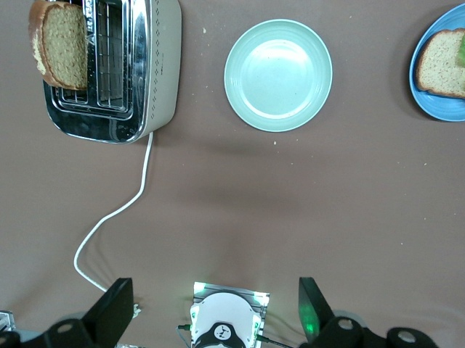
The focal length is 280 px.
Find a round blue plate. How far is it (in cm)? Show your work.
Location: (278, 69)
Endpoints: (238, 115), (318, 35)
Span in the image = sqrt((318 - 238)**2 + (115 - 35)**2) = 113 px
Physical span ~ 19.9 cm
Depth = focal length * physical span / span in the image = 280 * 19.9 / 113 = 49.3 cm
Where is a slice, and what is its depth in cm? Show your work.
Location: (57, 22)
Endpoints: (31, 44), (86, 44)
Span in the image = 86 - 31 = 55 px
Physical span ~ 6.8 cm
Depth = focal length * physical span / span in the image = 280 * 6.8 / 55 = 34.6 cm
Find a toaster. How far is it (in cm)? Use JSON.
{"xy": [128, 101], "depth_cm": 39.6}
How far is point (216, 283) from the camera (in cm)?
72.0
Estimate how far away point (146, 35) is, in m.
0.37
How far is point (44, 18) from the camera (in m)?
0.33
